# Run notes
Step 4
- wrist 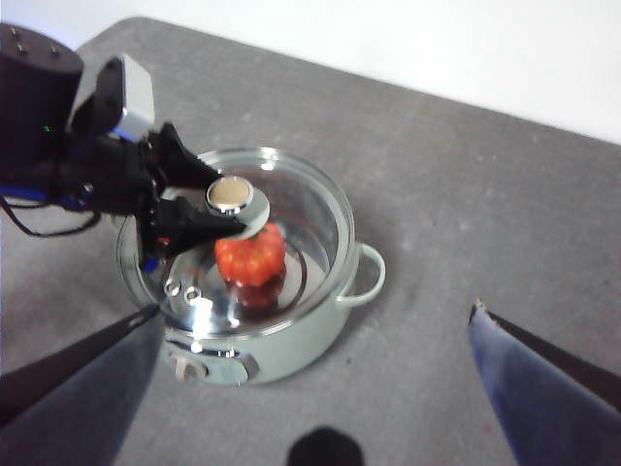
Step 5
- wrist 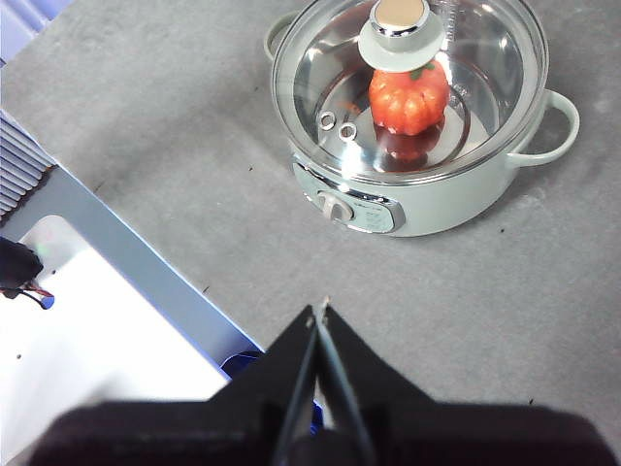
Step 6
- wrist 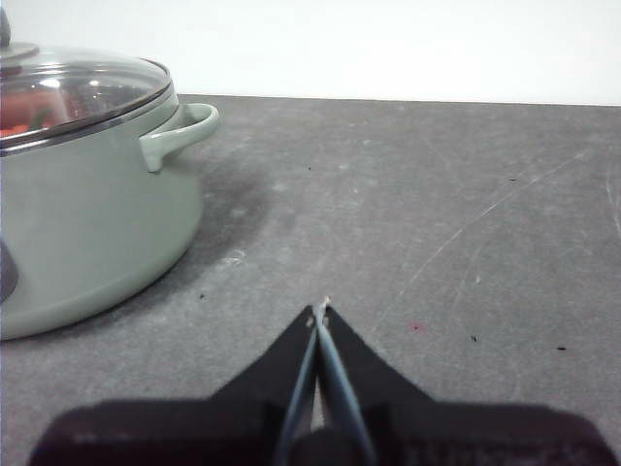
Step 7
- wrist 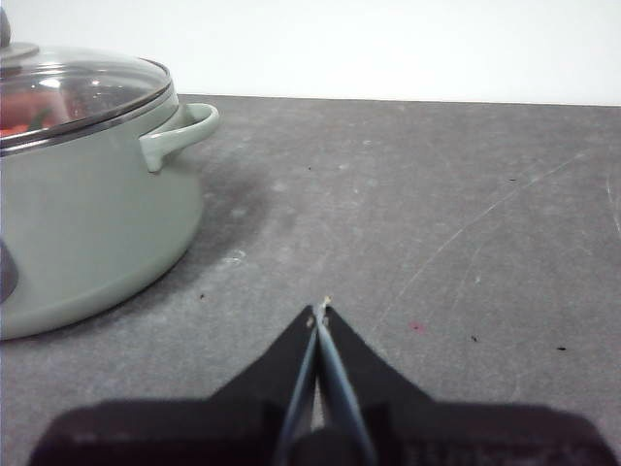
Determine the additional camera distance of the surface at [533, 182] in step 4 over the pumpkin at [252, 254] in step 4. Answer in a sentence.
Depth difference is 199 mm.

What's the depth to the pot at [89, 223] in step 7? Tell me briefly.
Roughly 264 mm from the viewpoint.

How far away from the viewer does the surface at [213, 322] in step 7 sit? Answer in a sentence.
It's roughly 306 mm from the lens.

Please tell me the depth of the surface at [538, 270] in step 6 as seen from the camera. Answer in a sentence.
Its depth is about 342 mm.

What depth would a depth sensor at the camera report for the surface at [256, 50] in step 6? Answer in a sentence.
That's 749 mm.

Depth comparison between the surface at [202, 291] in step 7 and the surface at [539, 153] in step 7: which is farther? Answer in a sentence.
That would be the surface at [539, 153] in step 7.

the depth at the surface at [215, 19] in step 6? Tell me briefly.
About 735 mm from the camera.

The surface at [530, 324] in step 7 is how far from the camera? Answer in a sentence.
The surface at [530, 324] in step 7 sits about 294 mm away.

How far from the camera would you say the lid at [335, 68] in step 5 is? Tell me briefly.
Approximately 483 mm.

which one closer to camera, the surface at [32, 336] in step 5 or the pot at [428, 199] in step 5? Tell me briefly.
The pot at [428, 199] in step 5.

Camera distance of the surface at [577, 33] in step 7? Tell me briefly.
Around 633 mm.

